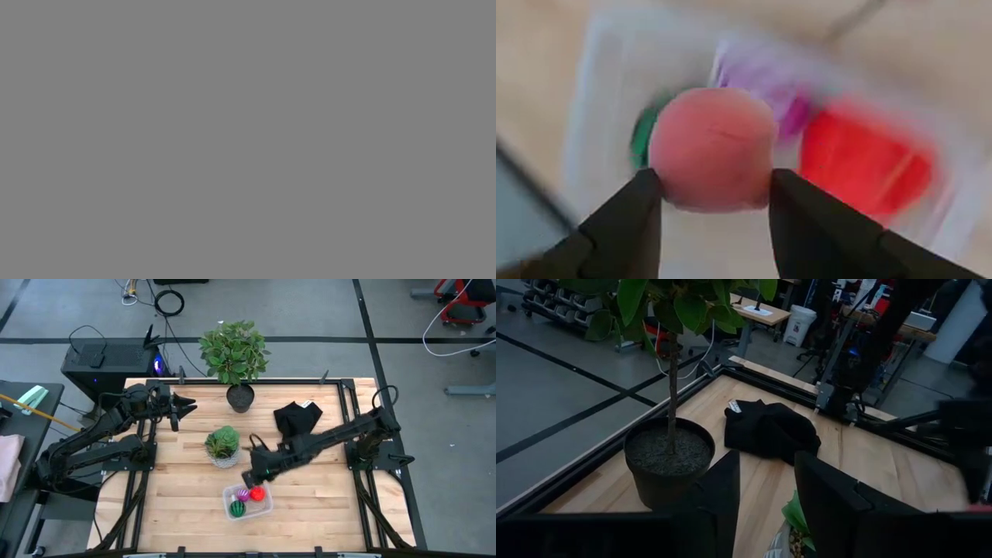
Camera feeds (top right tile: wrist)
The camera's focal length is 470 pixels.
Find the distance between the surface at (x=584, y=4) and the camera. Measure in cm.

31.5

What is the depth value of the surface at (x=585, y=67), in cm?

32.9

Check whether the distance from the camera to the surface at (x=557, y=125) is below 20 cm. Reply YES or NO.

NO.

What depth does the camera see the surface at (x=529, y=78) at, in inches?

14.3

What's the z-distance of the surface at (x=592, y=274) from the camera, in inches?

2.3

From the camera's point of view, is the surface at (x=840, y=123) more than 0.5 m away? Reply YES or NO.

NO.

